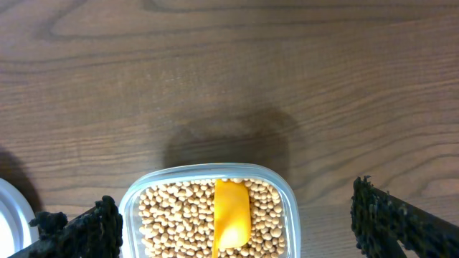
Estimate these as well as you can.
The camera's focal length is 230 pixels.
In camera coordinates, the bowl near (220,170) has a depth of 20.7 centimeters.
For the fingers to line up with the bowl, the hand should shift 0.7 centimeters left.
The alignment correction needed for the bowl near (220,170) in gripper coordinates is 0.7 centimeters left and 5.0 centimeters down.
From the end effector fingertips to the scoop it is 12.0 centimeters.
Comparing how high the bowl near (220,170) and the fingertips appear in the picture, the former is higher.
